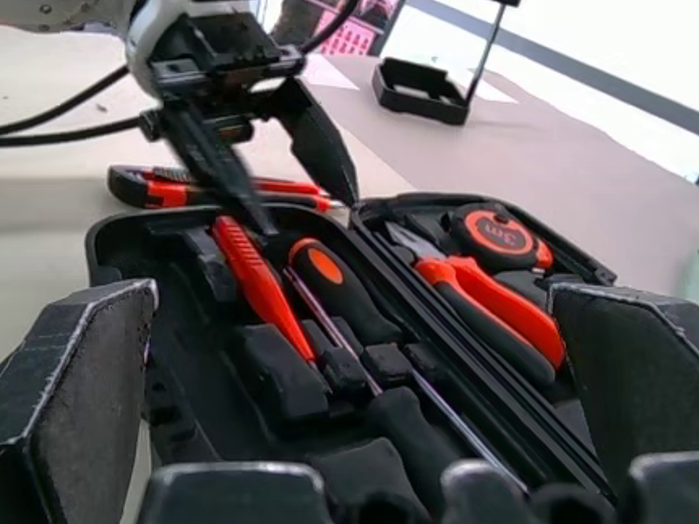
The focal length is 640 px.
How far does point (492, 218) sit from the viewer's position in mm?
421

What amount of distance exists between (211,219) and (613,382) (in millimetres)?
271

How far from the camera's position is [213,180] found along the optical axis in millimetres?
291

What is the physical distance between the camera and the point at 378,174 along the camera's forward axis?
0.510 metres

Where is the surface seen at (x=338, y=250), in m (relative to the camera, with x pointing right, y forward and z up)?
(-0.006, 0.349, 0.006)

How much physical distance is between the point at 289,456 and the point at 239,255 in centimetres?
10.5

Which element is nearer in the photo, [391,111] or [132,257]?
[132,257]

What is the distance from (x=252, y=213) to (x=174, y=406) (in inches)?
4.08

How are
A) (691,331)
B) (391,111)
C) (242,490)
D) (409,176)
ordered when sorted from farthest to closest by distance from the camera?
(391,111) → (409,176) → (691,331) → (242,490)

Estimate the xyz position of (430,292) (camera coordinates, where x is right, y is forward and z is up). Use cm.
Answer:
(4.0, 32.0, -1.5)

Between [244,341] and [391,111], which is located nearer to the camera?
[244,341]

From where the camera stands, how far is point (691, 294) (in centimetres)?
46.7

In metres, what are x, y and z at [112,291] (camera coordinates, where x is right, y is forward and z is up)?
(-0.032, 0.086, -0.004)

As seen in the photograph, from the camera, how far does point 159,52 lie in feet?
0.960

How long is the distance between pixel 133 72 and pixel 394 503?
0.963ft

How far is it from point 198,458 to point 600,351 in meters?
0.149

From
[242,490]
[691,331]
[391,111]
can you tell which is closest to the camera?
[242,490]

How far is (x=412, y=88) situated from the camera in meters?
0.741

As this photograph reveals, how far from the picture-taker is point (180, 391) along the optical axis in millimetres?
225

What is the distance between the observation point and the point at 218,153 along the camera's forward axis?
28.8 centimetres

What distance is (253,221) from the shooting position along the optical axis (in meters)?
0.294

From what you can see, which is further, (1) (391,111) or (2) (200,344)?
(1) (391,111)

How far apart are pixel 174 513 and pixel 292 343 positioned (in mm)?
222
